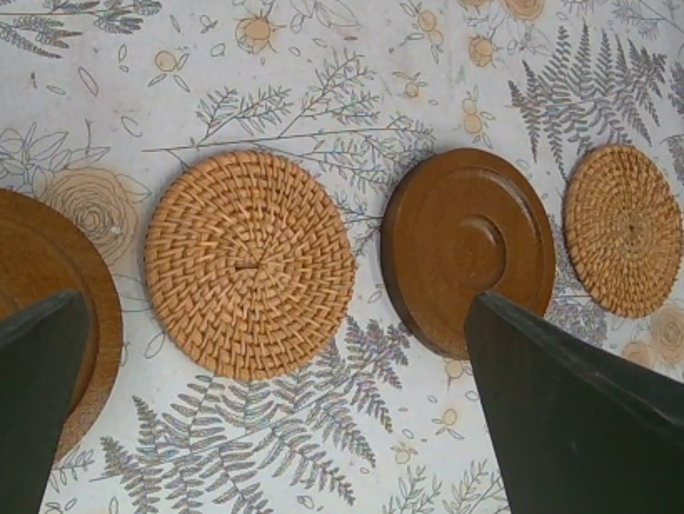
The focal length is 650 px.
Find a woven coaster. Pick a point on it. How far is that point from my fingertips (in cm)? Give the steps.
Where the fingertips would meet: pixel (275, 306), depth ≈ 14.9 cm
Woven coaster: pixel (247, 247), depth ≈ 28.0 cm
Ahead = object depth - fingertip depth = 28.0 - 14.9 = 13.1 cm
Right of the fingertips ≈ -1.5 cm
Down from the fingertips ≈ -0.9 cm
Distance = √(ahead² + right² + down²) = √(13.1² + (-1.5)² + (-0.9)²) = 13.2 cm
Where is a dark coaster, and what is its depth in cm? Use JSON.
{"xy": [466, 224], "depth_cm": 33.7}
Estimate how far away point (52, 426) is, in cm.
12.9
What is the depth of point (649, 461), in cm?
7.6
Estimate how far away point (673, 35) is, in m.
0.452
